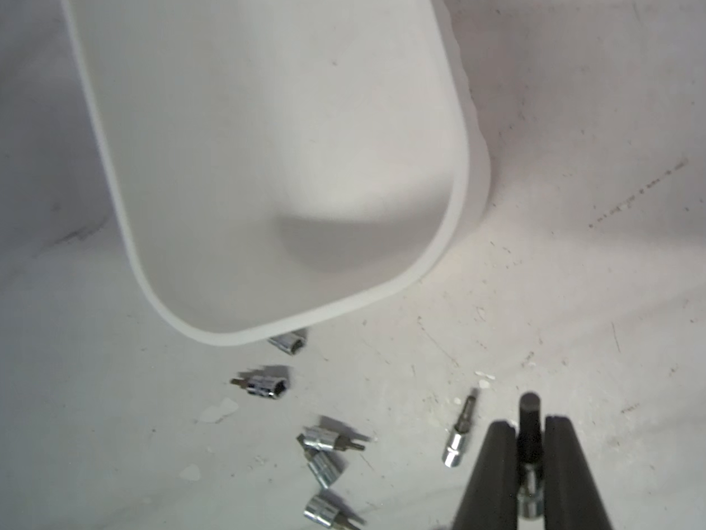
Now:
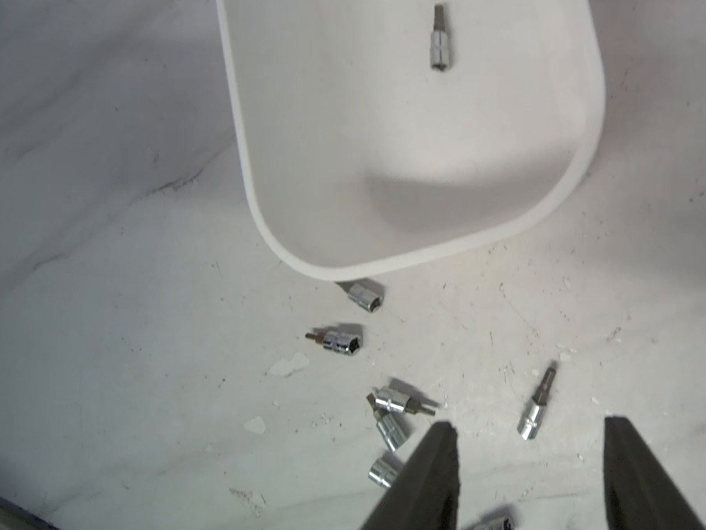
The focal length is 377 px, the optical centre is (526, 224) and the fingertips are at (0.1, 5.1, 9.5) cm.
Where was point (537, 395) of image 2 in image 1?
[458, 424]
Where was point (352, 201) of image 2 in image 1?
[262, 249]
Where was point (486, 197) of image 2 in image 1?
[395, 233]
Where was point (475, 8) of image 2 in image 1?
[355, 44]
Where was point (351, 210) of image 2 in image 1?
[262, 259]
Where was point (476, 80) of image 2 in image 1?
[366, 115]
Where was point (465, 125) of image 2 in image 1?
[365, 161]
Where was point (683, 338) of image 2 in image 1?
[591, 359]
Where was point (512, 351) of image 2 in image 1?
[434, 381]
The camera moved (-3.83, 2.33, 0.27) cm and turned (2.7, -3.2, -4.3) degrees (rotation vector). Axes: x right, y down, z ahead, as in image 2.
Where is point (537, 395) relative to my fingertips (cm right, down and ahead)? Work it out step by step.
In image 1: (458, 424)
Lens distortion: small
Corrected for the turn = (458, 424) rotated by (-2.7, 3.2, 4.3) degrees = (462, 440)
Shift in x = 462 - 537 = -75 px
Pixels from centre = 462 - 526 = -64 px
Depth = (focal length × move right - pixels from centre × move ahead) / shift = (377 × (-3.83) - (-64) × 0.27) / (-75) = (-1443.91 - (-17.28)) / (-75) = -1426.63 / (-75) = 19.0 cm
Right of the camera ≈ 0.5 cm
Down from the camera ≈ 8.0 cm
Offset = (right, down, depth) - fingertips = (0.5, 8.0, 19.0) - (0.1, 5.1, 9.5) = (0.4, 2.9, 9.5) cm
Is that point where the fingertips would close? no
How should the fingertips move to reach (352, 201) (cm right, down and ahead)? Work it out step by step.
In image 1: (262, 249)
Lens distortion: small
Corrected for the turn = (262, 249) rotated by (-2.7, 3.2, 4.3) degrees = (290, 247)
Shift in x = 290 - 352 = -62 px
Pixels from centre = 290 - 526 = -236 px
Depth = (focal length × move right - pixels from centre × move ahead) / shift = (377 × (-3.83) - (-236) × 0.27) / (-62) = (-1443.91 - (-63.72)) / (-62) = -1380.19 / (-62) = 22.3 cm
Right of the camera = (x - centre x) × depth / focal length = (352 - 526) × 22.3 / 377 = -10.3 cm
Down from the camera = (y - centre y) × depth / focal length = (201 - 224) × 22.3 / 377 = -1.4 cm
Offset = (right, down, depth) - fingertips = (-10.3, -1.4, 22.3) - (0.1, 5.1, 9.5) = (-10.4, -6.5, 12.8) cm
Is that point where the fingertips would close? no
